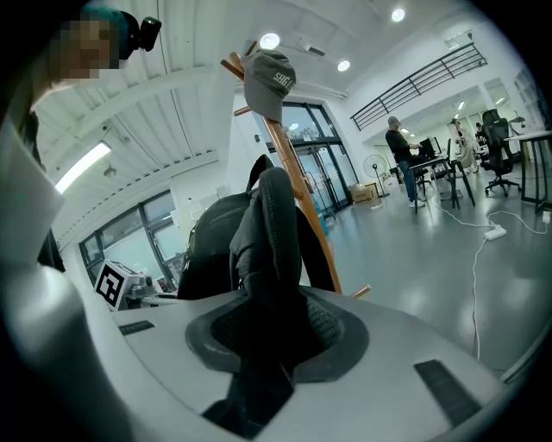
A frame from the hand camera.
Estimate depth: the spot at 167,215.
247.8 cm.

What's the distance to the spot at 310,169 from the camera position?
386.6 cm.

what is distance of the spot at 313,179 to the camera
360.4 cm.

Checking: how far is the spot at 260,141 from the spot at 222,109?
175.0 cm.

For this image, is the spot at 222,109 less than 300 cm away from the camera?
Yes.

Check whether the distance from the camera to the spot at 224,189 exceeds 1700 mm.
Yes.

